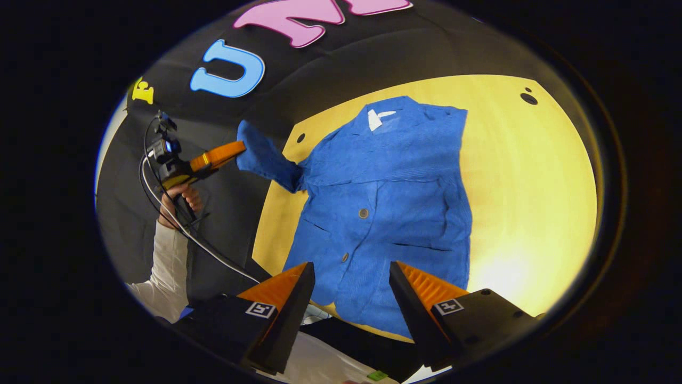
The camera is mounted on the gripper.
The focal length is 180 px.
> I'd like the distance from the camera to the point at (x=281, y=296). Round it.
Looks like 9 centimeters.
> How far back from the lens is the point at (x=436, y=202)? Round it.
Looks like 26 centimeters.
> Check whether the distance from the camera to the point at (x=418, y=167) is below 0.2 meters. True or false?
false
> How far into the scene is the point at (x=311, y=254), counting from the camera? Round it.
Estimated at 42 centimeters.
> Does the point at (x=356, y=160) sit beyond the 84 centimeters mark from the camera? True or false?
false
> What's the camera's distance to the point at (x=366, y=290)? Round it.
28 centimeters, roughly.
